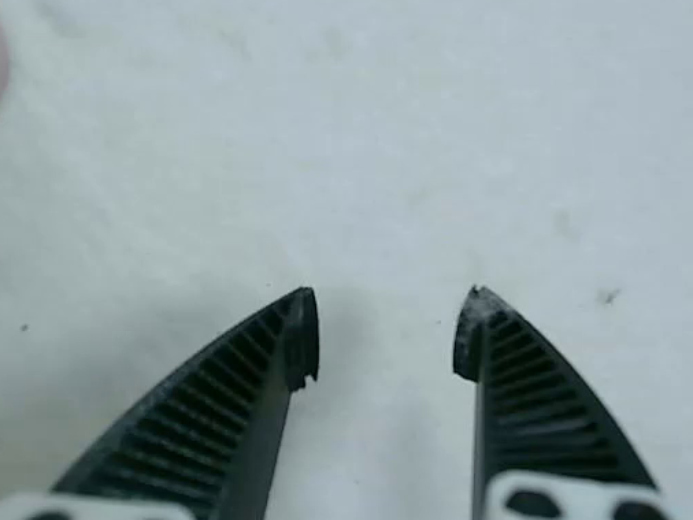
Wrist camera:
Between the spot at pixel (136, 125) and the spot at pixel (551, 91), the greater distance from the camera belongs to the spot at pixel (551, 91).
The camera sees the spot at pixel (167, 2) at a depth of 18 cm.
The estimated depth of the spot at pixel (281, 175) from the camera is 18 cm.
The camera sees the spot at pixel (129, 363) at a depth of 16 cm.
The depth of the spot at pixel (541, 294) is 19 cm.
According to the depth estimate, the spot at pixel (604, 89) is 20 cm from the camera.
